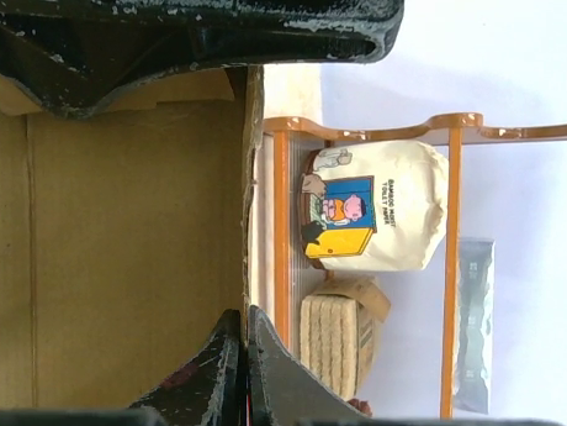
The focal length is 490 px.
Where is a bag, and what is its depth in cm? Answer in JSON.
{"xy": [374, 196], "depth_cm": 41.8}
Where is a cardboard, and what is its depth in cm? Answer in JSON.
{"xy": [53, 261], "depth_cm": 18.2}
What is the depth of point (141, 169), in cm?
17.5
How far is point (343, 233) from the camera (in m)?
0.44
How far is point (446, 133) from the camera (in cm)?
39.4
